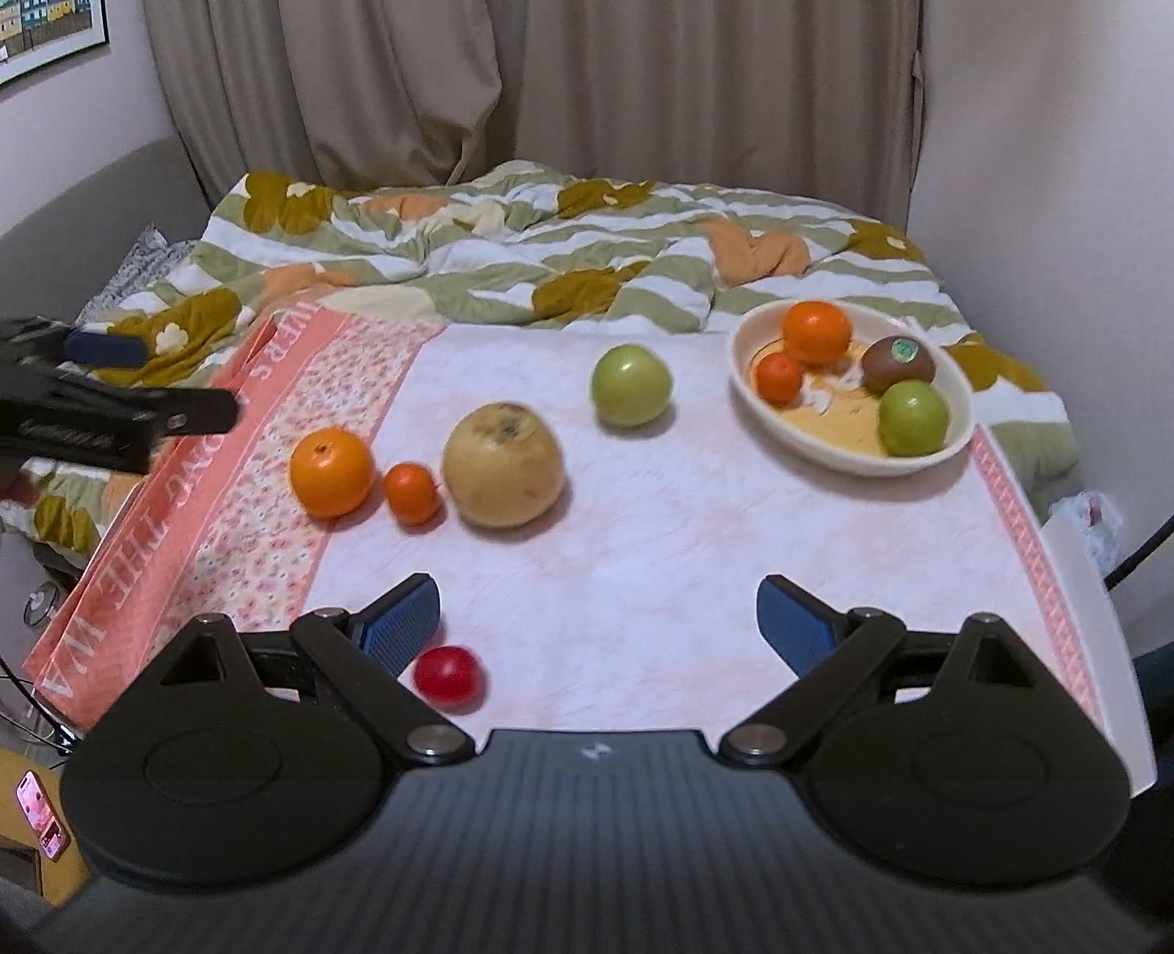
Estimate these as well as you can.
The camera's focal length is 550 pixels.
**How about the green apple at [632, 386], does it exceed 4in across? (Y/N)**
N.

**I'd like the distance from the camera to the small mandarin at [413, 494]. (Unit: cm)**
30.8cm.

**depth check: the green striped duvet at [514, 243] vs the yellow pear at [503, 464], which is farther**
The green striped duvet.

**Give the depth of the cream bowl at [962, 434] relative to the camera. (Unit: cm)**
32.0cm.

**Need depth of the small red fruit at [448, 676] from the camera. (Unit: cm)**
23.3cm.

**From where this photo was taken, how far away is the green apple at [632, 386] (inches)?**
13.9in.

